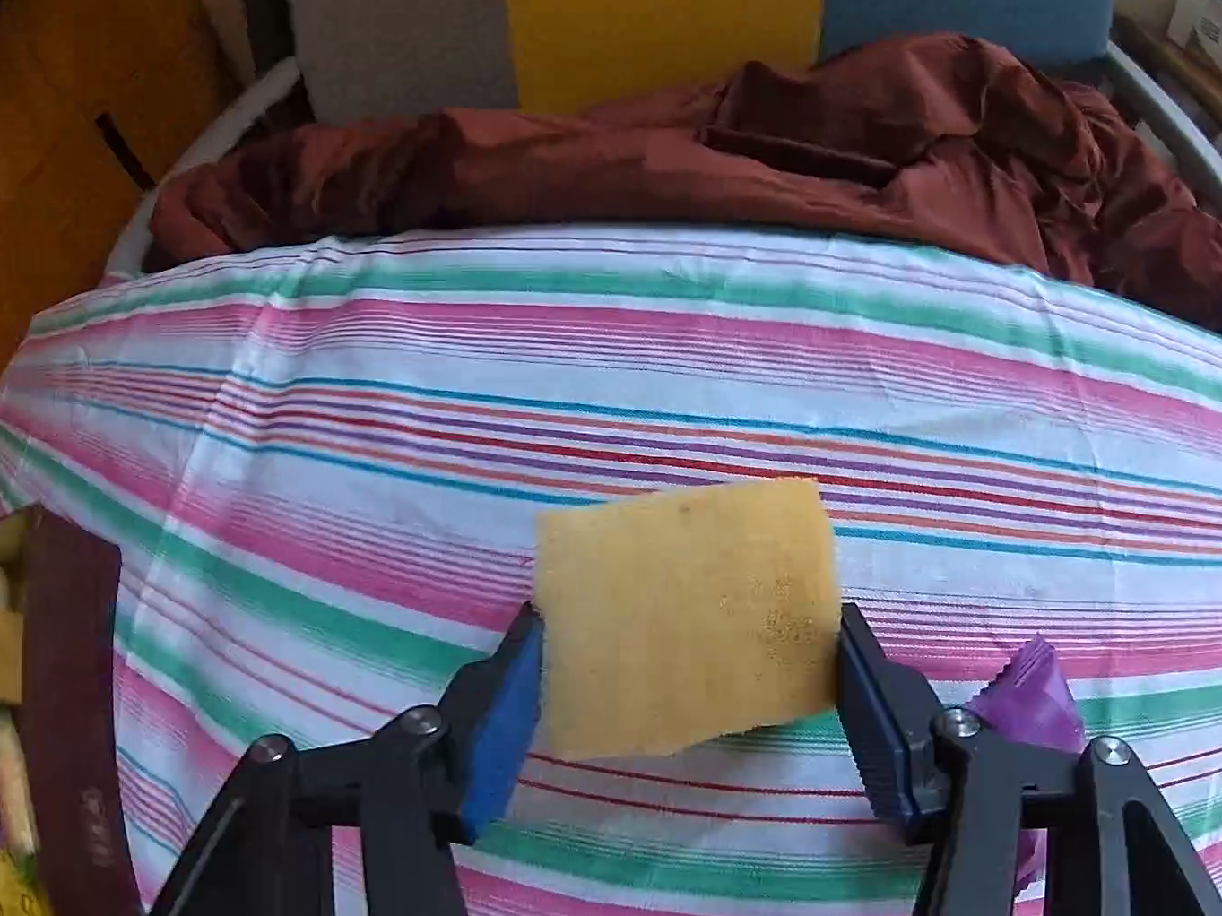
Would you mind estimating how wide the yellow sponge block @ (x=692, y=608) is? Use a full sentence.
The real-world width of the yellow sponge block @ (x=692, y=608) is close to 6.1 centimetres.
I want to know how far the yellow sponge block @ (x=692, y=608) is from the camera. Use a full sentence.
The range from the camera to the yellow sponge block @ (x=692, y=608) is 10.8 centimetres.
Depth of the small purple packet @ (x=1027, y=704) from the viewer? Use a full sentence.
The small purple packet @ (x=1027, y=704) sits 10.4 centimetres from the camera.
